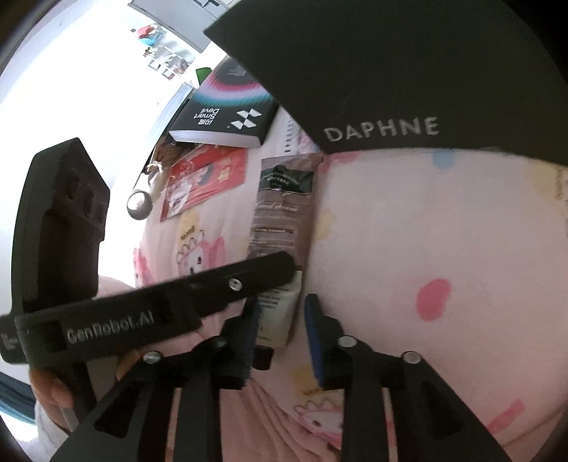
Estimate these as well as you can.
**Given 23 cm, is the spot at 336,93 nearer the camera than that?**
Yes

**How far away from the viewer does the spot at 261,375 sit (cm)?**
~14.3 cm

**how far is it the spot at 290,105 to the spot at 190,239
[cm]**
~15.9 cm

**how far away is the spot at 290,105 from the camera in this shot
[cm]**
~11.2 cm

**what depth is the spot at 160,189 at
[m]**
~0.275 m

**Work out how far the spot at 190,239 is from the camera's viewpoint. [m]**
~0.210 m

